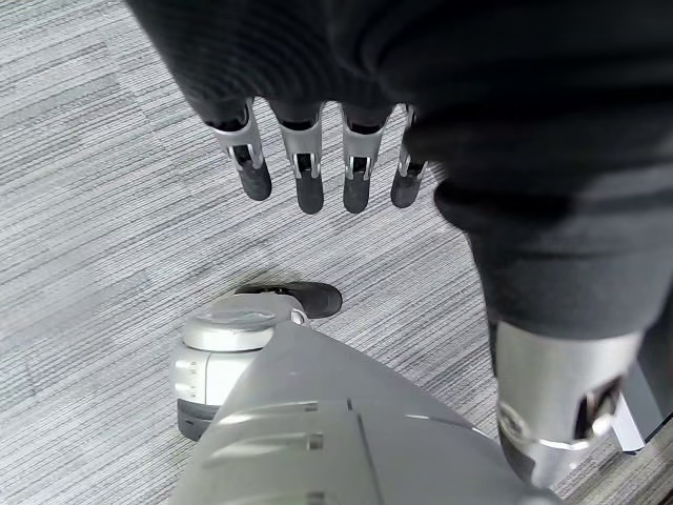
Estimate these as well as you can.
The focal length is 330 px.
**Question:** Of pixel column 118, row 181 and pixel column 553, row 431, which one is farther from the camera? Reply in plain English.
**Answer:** Pixel column 118, row 181 is further away.

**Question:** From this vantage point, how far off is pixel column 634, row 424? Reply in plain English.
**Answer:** Its depth is about 57.7 cm.

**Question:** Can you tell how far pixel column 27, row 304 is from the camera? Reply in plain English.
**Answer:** Around 48.9 cm.

